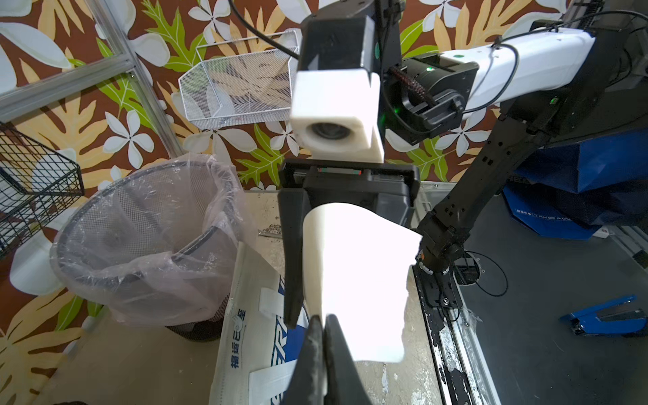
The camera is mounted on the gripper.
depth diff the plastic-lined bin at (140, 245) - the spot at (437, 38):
-3 in
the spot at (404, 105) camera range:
8 in
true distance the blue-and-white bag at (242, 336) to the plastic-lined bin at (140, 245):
13 in
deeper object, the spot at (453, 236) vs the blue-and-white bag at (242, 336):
the spot at (453, 236)
